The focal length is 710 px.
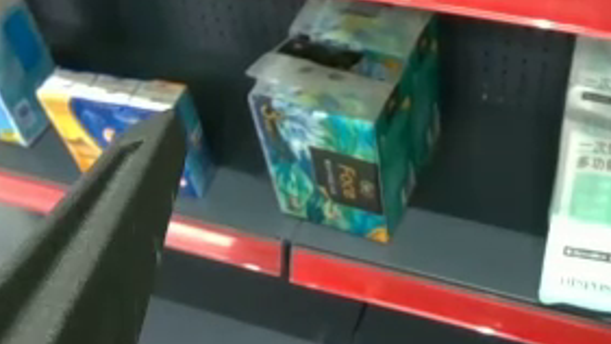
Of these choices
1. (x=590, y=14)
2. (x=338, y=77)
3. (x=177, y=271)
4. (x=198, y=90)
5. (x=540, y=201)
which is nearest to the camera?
(x=590, y=14)

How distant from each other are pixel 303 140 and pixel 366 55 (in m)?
0.10

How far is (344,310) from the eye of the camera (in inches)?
42.99

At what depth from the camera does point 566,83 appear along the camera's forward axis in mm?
781

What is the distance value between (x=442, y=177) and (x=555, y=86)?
0.546 feet

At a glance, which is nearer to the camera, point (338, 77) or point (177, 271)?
point (338, 77)

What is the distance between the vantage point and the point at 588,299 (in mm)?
660

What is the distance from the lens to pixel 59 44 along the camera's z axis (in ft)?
3.12

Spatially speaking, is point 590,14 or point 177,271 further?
point 177,271

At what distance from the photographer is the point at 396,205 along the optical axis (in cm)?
74.9

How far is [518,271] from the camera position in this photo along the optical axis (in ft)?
2.34

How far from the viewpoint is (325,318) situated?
1086mm

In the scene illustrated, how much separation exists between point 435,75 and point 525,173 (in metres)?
0.15

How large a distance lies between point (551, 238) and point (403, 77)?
0.21 metres

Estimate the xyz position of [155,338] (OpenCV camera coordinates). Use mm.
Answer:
(-215, 246, 1101)

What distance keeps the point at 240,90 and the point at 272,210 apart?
18.8cm

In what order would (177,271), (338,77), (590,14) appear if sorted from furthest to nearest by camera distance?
(177,271), (338,77), (590,14)

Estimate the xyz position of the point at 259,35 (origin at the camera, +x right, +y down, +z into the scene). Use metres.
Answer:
(-0.051, -0.164, 0.883)

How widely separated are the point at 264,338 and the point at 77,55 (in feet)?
1.53

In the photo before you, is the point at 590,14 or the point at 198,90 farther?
the point at 198,90

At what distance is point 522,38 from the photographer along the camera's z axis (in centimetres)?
77.0

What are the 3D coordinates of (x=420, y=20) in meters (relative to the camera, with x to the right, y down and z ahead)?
(0.118, -0.152, 0.712)

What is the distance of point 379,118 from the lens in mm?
642
